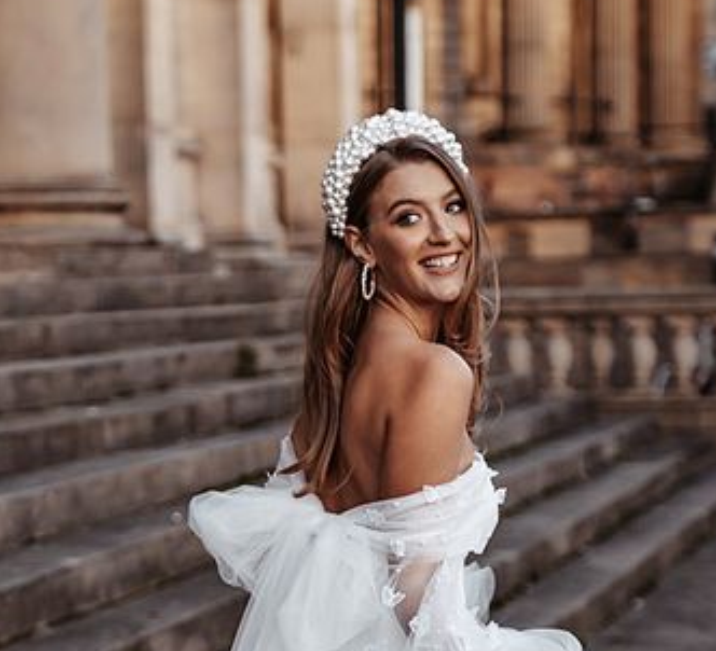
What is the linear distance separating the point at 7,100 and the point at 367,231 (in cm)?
792

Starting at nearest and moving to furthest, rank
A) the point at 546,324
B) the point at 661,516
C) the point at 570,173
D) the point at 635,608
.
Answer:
1. the point at 635,608
2. the point at 661,516
3. the point at 546,324
4. the point at 570,173

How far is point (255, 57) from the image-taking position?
16219 mm

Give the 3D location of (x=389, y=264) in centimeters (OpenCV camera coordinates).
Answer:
(5, -11, 295)

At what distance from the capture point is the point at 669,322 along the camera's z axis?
47.5 feet

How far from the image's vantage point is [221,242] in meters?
16.1

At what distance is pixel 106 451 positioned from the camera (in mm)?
7848

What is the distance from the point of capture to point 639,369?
14418 millimetres

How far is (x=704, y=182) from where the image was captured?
115ft

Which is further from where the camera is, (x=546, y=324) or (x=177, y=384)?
(x=546, y=324)

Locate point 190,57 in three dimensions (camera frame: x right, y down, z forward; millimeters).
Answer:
(-1583, -2544, 16016)

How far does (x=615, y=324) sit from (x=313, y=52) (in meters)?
6.11

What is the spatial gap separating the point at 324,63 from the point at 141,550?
12.9 m

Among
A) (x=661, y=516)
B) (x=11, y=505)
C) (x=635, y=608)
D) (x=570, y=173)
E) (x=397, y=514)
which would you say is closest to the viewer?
(x=397, y=514)

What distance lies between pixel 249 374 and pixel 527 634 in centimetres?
720

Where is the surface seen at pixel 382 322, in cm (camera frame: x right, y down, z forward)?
(4, -1, 292)

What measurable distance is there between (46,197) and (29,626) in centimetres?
503

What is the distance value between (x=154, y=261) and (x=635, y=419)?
4290 millimetres

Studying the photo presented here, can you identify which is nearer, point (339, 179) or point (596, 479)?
point (339, 179)

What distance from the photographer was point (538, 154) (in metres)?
32.3

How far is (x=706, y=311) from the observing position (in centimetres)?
1437

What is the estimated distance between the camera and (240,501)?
3.17 meters
